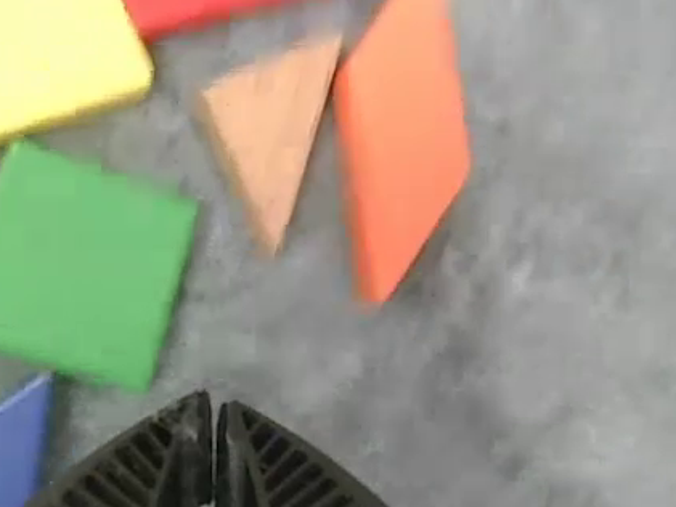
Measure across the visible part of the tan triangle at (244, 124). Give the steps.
Actual span ≈ 2.5 cm
Endpoints: (197, 110), (312, 145)
Span in pixels = √((312 - 197)² + (145 - 110)²) = 120 px
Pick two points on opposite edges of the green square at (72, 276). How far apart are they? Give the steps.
Actual span ≈ 3.6 cm
Endpoints: (44, 365), (107, 171)
Span in pixels = √((107 - 44)² + (365 - 171)²) = 204 px
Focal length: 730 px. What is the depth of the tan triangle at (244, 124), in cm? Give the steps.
Depth = focal length × actual span / span in pixels = 730 × 2.5 / 120 = 15.2 cm
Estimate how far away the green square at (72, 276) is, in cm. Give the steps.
Depth = focal length × actual span / span in pixels = 730 × 3.6 / 204 = 12.9 cm
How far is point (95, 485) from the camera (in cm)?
10.3
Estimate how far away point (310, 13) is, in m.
0.153
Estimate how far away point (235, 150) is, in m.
0.142
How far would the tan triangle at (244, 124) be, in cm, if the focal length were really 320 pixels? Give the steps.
Depth = focal length × actual span / span in pixels = 320 × 2.5 / 120 = 6.7 cm
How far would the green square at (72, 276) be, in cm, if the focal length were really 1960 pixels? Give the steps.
Depth = focal length × actual span / span in pixels = 1960 × 3.6 / 204 = 34.6 cm
